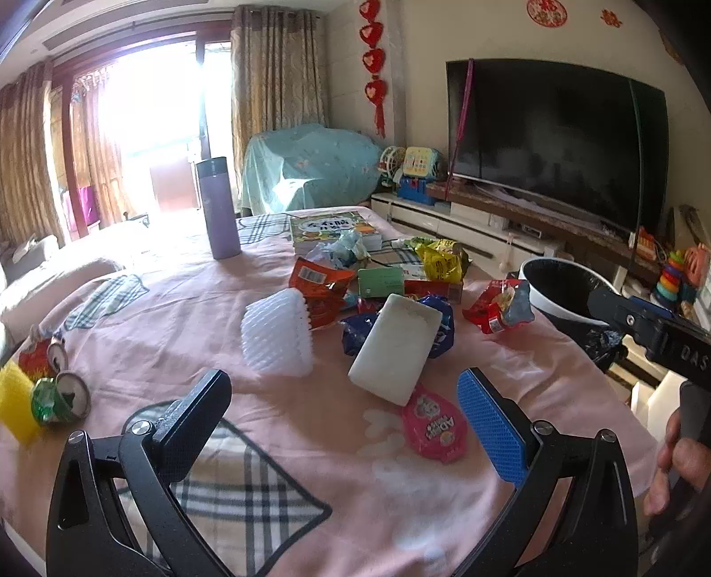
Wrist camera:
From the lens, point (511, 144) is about one hundred three centimetres away.
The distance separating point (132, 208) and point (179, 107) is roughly one hundred forty-four centimetres.
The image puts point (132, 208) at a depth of two hundred sixty-seven centimetres.
